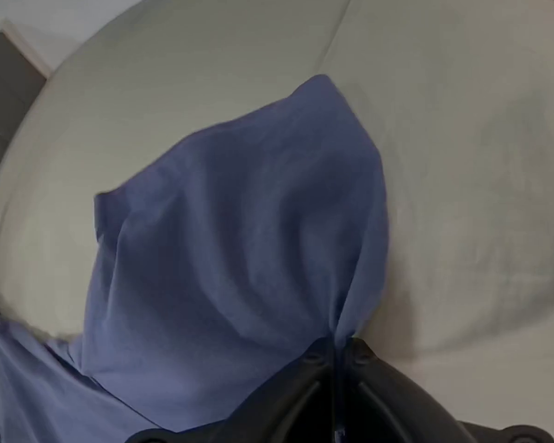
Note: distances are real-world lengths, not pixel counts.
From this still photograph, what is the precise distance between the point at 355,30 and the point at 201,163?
0.142m

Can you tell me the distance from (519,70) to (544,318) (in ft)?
0.525

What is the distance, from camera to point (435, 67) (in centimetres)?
12.1

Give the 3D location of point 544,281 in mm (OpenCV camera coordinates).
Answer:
(108, 25, 67)

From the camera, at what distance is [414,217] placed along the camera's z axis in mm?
95

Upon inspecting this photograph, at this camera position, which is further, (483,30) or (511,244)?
(483,30)

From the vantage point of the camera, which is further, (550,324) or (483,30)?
(483,30)

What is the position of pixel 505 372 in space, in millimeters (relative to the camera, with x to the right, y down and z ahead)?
(83, 59, 62)

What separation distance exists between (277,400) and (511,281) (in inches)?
3.82

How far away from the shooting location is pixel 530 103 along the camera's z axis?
0.094m

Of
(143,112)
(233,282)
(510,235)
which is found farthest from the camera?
(143,112)

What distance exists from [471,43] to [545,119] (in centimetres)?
7.8

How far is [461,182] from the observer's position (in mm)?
94

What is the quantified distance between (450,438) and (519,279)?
74 mm

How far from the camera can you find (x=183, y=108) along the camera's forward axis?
168 mm

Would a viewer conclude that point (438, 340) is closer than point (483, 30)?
Yes

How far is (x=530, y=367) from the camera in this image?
5.8 cm

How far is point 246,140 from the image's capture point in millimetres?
145

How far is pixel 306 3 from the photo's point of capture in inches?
7.49

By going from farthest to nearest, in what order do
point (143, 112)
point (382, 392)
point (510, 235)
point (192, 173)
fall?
point (143, 112) > point (192, 173) > point (510, 235) > point (382, 392)

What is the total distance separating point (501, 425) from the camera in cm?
5.4

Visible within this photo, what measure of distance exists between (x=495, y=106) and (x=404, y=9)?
12.7cm

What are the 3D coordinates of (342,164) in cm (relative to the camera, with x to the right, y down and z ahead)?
(3.1, -2.7, 12.1)
